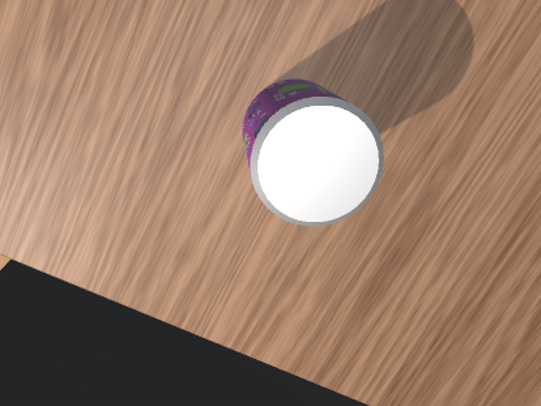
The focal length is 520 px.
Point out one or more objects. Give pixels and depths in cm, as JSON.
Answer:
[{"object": "can", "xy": [311, 153], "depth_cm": 28.8}]

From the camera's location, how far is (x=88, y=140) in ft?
1.251

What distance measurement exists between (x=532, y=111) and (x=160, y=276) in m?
0.310

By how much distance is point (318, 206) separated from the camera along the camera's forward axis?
0.298 metres

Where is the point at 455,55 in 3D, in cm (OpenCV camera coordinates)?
(13.0, -10.5, 38.9)

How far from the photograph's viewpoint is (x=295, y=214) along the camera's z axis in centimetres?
29.8

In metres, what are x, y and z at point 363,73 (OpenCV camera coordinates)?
(0.066, -0.093, 0.386)

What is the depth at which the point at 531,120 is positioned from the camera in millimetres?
410

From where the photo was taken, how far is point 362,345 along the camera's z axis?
0.460m

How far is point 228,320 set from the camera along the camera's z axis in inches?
17.36

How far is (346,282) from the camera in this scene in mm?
439

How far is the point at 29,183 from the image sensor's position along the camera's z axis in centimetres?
38.7

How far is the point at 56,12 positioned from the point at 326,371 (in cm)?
36.3

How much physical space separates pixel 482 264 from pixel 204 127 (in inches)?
9.93
